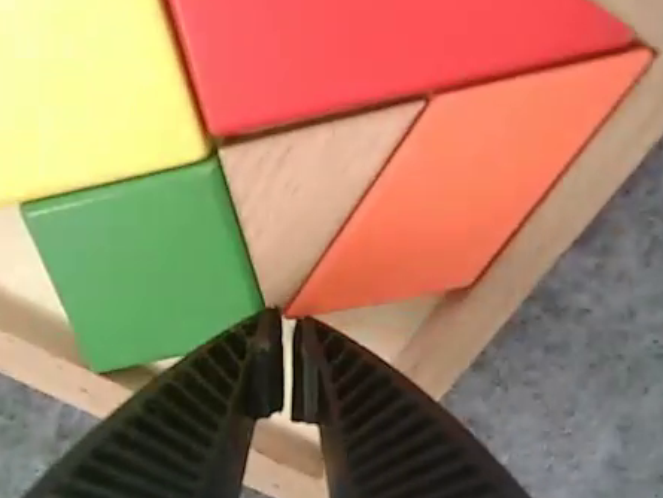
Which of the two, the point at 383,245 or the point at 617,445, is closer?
the point at 383,245

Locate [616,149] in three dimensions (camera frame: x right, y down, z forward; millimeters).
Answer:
(49, -17, 116)

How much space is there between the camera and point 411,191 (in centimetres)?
11.8

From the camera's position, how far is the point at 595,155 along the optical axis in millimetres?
116

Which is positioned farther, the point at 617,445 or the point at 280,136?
the point at 617,445

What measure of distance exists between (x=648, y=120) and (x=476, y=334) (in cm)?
4.9

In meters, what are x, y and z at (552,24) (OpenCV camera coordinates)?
(0.035, -0.035, 0.106)

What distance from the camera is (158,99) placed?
108 mm

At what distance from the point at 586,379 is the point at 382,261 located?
2.24 inches

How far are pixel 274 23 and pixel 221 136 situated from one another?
0.022 m

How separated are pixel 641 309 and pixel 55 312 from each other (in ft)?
0.386

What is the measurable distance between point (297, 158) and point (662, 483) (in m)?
0.116

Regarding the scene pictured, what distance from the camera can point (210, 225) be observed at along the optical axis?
11.9 cm

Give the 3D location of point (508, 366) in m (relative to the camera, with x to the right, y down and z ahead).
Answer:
(0.038, 0.025, 0.146)

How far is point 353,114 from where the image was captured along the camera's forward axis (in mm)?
113

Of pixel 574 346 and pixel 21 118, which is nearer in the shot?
pixel 21 118

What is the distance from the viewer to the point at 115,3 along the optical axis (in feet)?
0.335

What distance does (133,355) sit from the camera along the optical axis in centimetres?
13.0

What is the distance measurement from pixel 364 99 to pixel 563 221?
4.2cm

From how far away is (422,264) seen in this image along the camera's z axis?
12.4 centimetres

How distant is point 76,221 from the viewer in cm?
11.8
